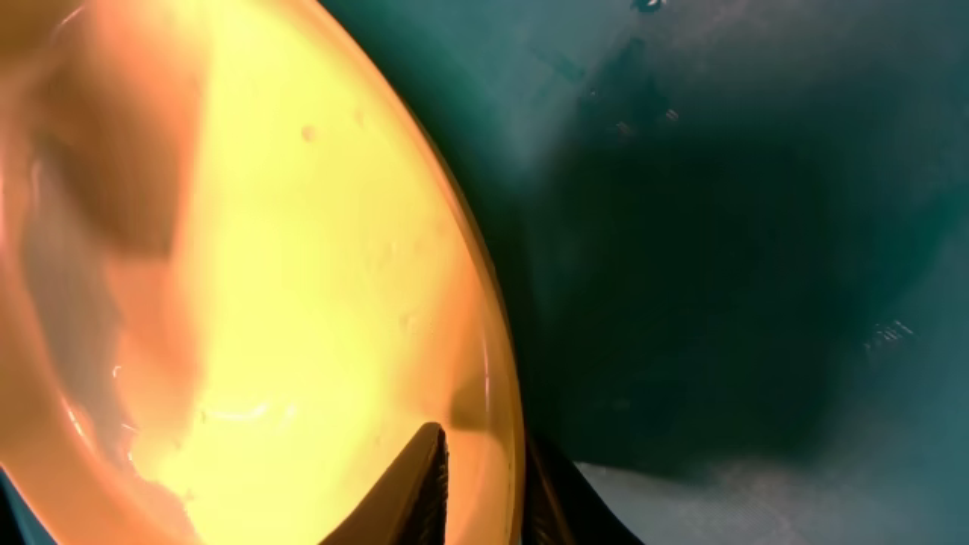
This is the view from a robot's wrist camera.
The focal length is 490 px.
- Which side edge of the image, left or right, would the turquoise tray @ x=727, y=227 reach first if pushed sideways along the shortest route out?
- right
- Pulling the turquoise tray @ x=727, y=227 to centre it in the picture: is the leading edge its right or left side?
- left
